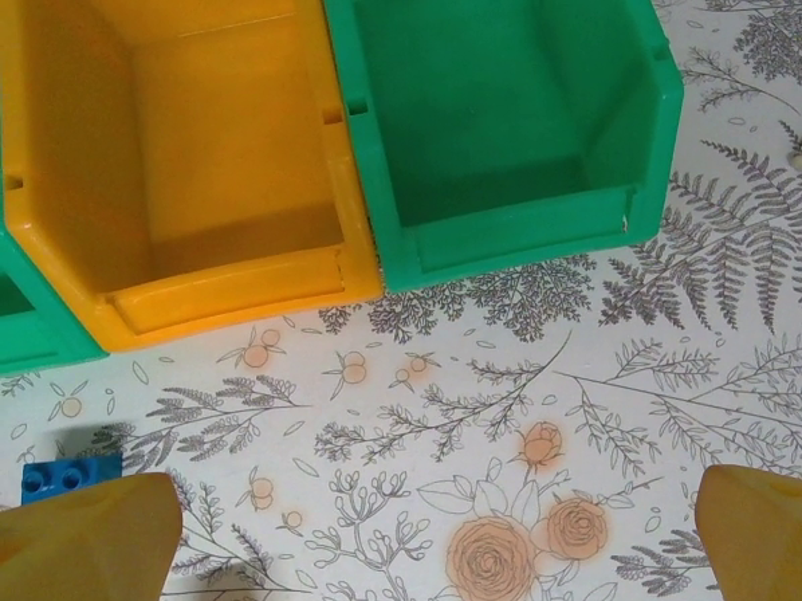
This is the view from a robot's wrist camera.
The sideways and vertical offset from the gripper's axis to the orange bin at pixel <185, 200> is 0.12 m to the left and 0.01 m up.
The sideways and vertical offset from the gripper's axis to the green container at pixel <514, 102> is 0.04 m to the right and 0.05 m up.
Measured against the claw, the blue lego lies left.
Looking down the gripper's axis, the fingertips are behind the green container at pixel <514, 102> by 0.22 m.
